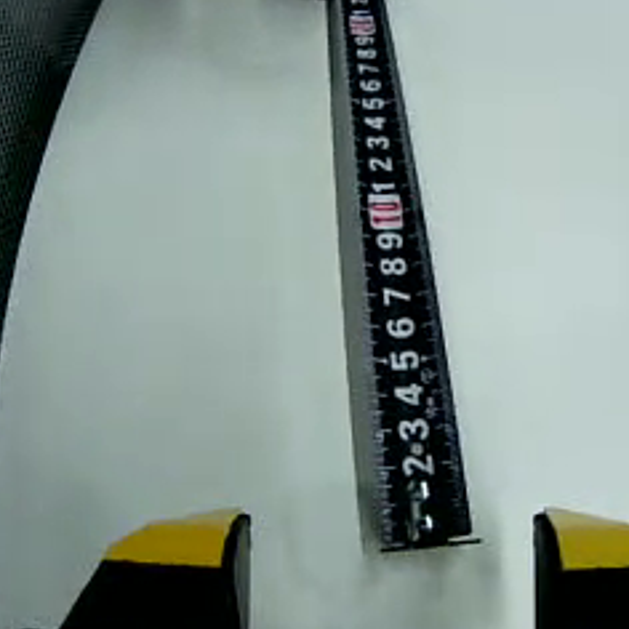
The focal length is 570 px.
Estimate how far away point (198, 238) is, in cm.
19.0
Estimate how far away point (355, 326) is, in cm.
16.7
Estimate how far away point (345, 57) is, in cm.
21.9
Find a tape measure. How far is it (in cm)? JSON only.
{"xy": [395, 342], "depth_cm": 15.8}
